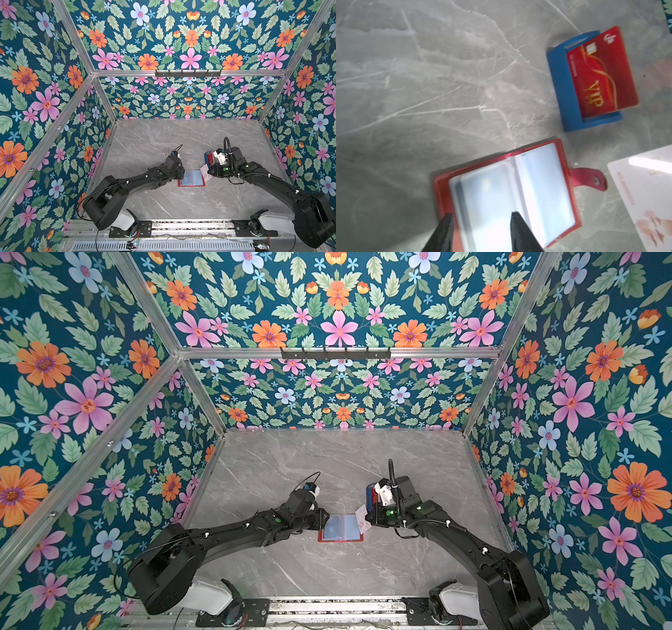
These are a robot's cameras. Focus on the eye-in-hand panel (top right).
Question: to point at the blue stand at <559, 88> how must the gripper move in left right and up down
Answer: Right by 10.3 centimetres, then up by 5.1 centimetres

Question: How much left-right adjustment before the fingers are lined up with the pale card at <660, 197>?
Answer: Right by 13.0 centimetres

Question: How far must I push the gripper forward so the fingertips line up with the blue stand at <559, 88>?
Answer: 14.1 centimetres

Question: Please report the distance between the lens and the pale card at <660, 197>.
Answer: 10.9 centimetres

